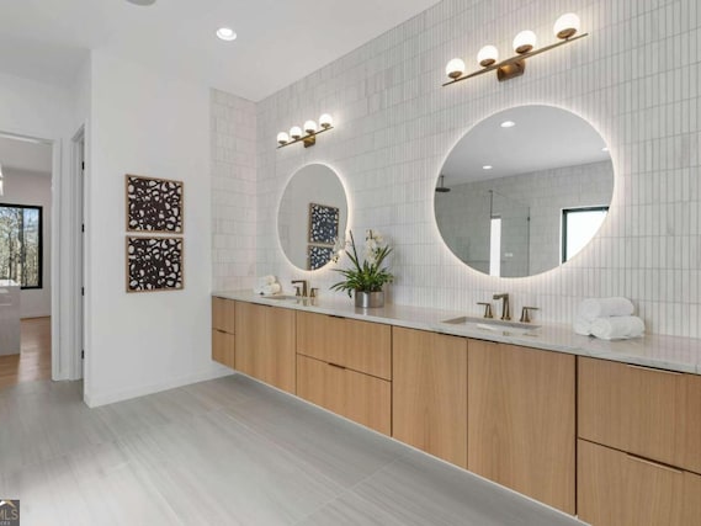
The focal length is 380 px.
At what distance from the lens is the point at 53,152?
3.77 m

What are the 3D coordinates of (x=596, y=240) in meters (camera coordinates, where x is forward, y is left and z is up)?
(2.05, -1.30, 0.12)

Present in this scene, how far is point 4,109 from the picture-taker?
11.4ft

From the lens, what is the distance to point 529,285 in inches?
89.8

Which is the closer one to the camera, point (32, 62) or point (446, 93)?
point (446, 93)

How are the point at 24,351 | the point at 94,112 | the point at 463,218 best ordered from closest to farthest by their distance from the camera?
the point at 463,218 → the point at 94,112 → the point at 24,351

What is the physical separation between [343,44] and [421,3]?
744 mm

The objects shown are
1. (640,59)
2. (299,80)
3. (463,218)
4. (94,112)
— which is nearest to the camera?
(640,59)

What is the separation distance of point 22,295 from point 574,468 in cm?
942

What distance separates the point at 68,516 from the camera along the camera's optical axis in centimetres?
179

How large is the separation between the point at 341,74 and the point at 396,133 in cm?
90

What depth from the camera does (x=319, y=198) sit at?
3.52m

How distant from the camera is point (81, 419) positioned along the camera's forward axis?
2.89 metres

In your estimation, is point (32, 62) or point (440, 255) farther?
point (32, 62)

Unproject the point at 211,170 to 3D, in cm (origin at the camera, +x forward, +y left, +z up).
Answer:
(392, 147, 97)

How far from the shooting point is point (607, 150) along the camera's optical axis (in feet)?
6.59

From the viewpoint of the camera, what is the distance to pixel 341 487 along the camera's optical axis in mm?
2131

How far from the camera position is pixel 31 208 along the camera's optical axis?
24.4 feet

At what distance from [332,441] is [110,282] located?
2.34 metres

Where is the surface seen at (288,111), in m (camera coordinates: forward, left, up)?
(3.89, 0.64, 1.57)

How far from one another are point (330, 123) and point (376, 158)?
65cm

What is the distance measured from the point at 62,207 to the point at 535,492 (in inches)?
184

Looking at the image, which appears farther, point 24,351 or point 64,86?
point 24,351
